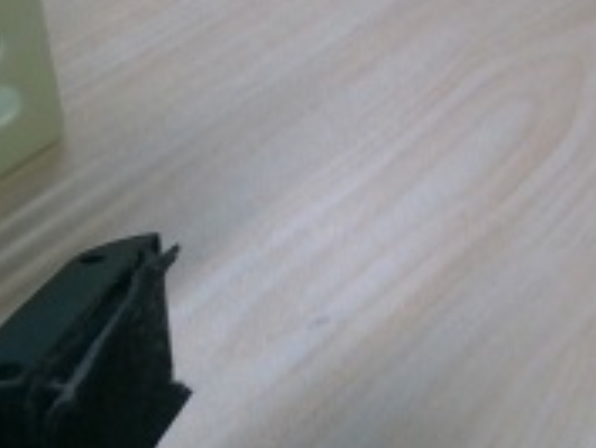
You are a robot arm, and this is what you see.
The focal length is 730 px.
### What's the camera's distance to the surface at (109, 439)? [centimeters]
7.9 cm, roughly.

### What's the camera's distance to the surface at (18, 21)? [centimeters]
13.0 cm, roughly.

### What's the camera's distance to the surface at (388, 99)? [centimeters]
18.2 cm, roughly.

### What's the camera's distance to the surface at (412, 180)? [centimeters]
16.9 cm, roughly.

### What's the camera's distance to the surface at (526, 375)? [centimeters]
14.5 cm, roughly.

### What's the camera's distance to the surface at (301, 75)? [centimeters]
18.4 cm, roughly.

